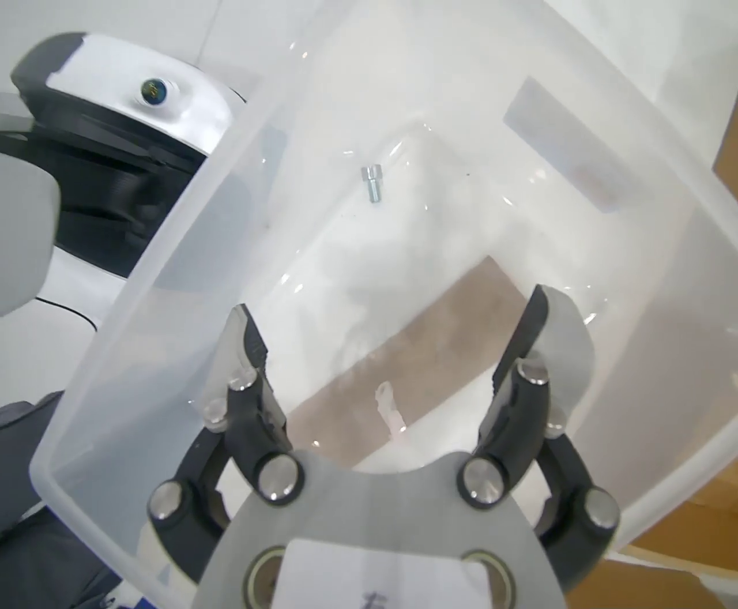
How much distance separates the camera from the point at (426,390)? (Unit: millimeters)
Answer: I'd say 191 mm.
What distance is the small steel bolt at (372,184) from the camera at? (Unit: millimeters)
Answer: 176 mm.
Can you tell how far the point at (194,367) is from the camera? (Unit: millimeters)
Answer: Roughly 199 mm.
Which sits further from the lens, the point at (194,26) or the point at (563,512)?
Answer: That would be the point at (194,26).
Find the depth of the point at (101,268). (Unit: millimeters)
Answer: About 544 mm.
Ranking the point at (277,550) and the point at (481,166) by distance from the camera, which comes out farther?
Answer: The point at (481,166), by depth.
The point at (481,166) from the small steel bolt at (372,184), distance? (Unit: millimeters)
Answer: Somewhere around 68 mm.
